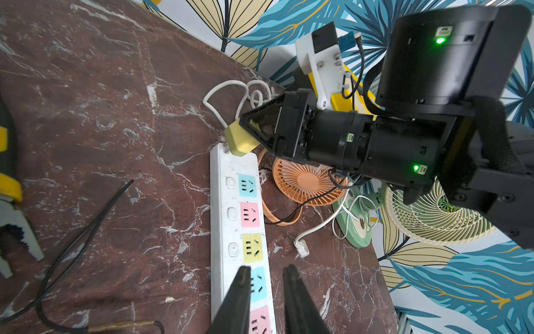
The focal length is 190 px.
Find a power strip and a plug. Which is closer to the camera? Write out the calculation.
Power strip: pixel (238, 227), depth ≈ 25.4 cm
Plug: pixel (299, 244), depth ≈ 33.5 cm
Comparison: 25.4 < 33.5
Closer to the camera: power strip
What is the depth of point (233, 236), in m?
0.245
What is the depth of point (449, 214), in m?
0.412
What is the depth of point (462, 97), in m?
0.131
